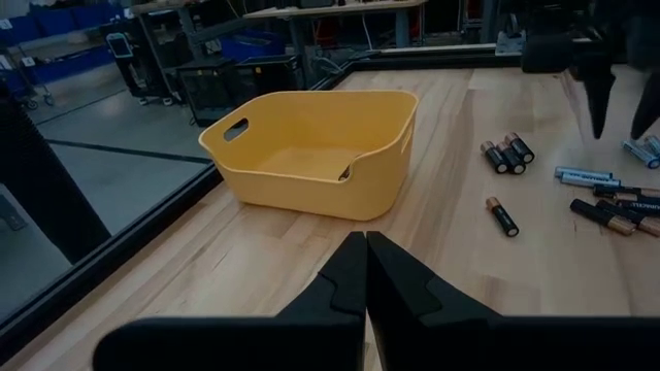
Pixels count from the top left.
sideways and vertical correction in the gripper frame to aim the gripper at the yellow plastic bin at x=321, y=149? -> left: 1.0 in / down: 1.7 in
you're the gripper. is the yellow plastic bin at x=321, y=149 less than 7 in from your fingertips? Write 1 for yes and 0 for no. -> 0
